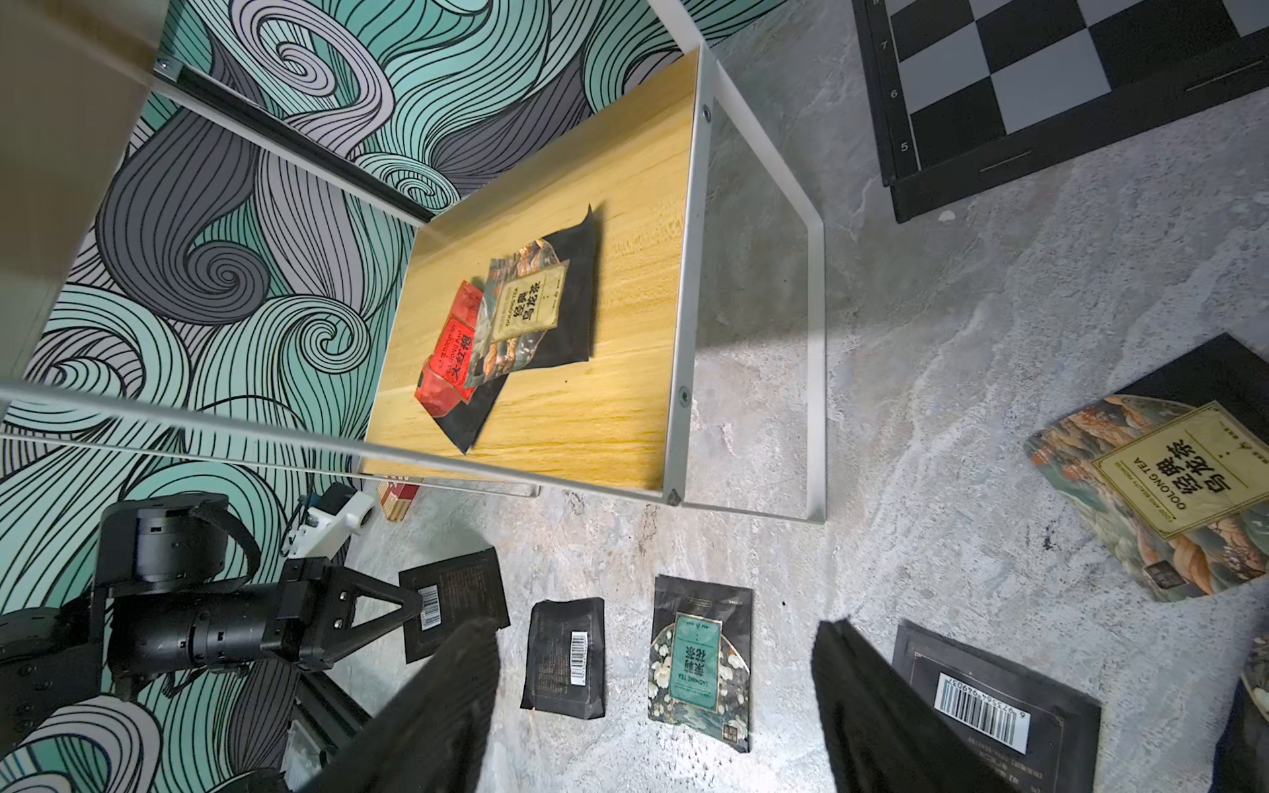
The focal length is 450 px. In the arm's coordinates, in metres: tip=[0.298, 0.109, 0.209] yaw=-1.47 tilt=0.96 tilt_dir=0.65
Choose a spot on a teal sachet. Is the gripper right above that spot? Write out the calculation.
Teal sachet: at (701, 659)
Where the gripper would land: (870, 585)
Error right in the image ≈ -0.112 m
Error up in the image ≈ -0.049 m
Image right, in the arm's axes = (cos(yaw), sin(yaw)) = (cos(-1.47), sin(-1.47)) = (0.101, -0.995)
Image up, in the arm's axes = (-sin(yaw), cos(yaw)) = (0.995, 0.101)
Move = error right · image right + error up · image up = -0.112 · (0.101, -0.995) + (-0.049) · (0.995, 0.101) = (-0.060, 0.106) m
New position = tip + move = (0.298, 0.109) + (-0.060, 0.106) = (0.238, 0.215) m
Length of the move = √((-0.060)² + 0.106²) = 0.122 m
Lined up (within 0.02 m)? 0.122 ≥ 0.02, so no
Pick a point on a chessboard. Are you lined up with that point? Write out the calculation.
Chessboard: at (1071, 75)
Where the gripper would land: (870, 585)
Error right in the image ≈ 0.131 m
Error up in the image ≈ 0.226 m
Image right, in the arm's axes = (cos(yaw), sin(yaw)) = (cos(-1.47), sin(-1.47)) = (0.101, -0.995)
Image up, in the arm's axes = (-sin(yaw), cos(yaw)) = (0.995, 0.101)
Move = error right · image right + error up · image up = 0.131 · (0.101, -0.995) + 0.226 · (0.995, 0.101) = (0.238, -0.108) m
New position = tip + move = (0.298, 0.109) + (0.238, -0.108) = (0.536, 0.001) m
Length of the move = √(0.238² + (-0.108)²) = 0.261 m
Lined up (within 0.02 m)? 0.261 ≥ 0.02, so no
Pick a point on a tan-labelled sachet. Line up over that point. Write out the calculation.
Tan-labelled sachet: at (1167, 494)
Where the gripper would land: (870, 585)
Error right in the image ≈ 0.125 m
Error up in the image ≈ 0.039 m
Image right, in the arm's axes = (cos(yaw), sin(yaw)) = (cos(-1.47), sin(-1.47)) = (0.101, -0.995)
Image up, in the arm's axes = (-sin(yaw), cos(yaw)) = (0.995, 0.101)
Move = error right · image right + error up · image up = 0.125 · (0.101, -0.995) + 0.039 · (0.995, 0.101) = (0.051, -0.120) m
New position = tip + move = (0.298, 0.109) + (0.051, -0.120) = (0.349, -0.011) m
Length of the move = √(0.051² + (-0.120)²) = 0.130 m
Lined up before moving (within 0.02 m)? 0.130 ≥ 0.02, so no
